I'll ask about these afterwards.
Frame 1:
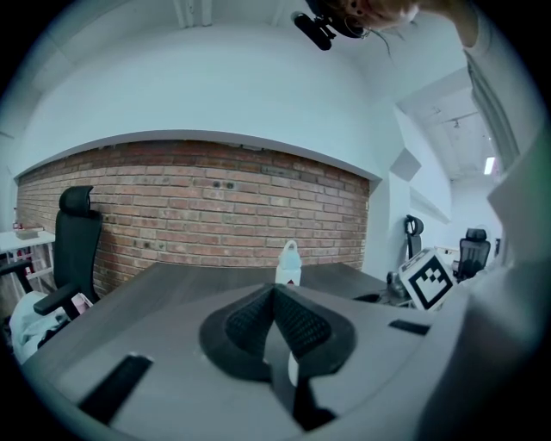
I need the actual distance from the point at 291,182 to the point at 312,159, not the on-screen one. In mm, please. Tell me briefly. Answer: roughly 227 millimetres
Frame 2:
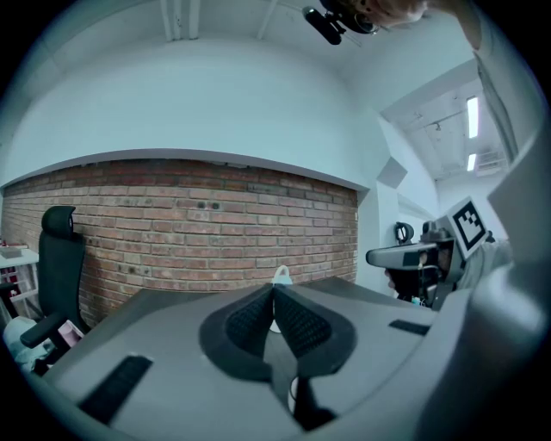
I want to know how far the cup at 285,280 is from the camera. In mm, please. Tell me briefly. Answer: About 387 millimetres.
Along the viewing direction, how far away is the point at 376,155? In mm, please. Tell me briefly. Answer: It's about 805 millimetres away.
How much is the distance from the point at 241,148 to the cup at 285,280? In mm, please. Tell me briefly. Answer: approx 583 millimetres
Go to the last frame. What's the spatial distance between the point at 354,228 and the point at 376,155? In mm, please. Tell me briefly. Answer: It comes to 619 millimetres.
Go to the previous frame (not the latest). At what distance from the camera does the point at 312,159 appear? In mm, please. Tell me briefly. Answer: Depth: 796 millimetres.
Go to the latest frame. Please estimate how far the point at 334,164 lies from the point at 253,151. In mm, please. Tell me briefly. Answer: Approximately 513 millimetres.
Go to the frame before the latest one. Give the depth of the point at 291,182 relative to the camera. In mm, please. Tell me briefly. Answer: Roughly 761 millimetres.
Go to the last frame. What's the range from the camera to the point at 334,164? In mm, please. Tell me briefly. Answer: The depth is 751 millimetres.
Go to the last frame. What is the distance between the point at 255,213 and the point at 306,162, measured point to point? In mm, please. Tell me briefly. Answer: It comes to 396 millimetres.
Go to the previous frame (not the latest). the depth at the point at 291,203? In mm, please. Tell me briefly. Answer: The point at 291,203 sits about 763 millimetres away.
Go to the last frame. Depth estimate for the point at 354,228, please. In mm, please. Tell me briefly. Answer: I'd say 968 millimetres.
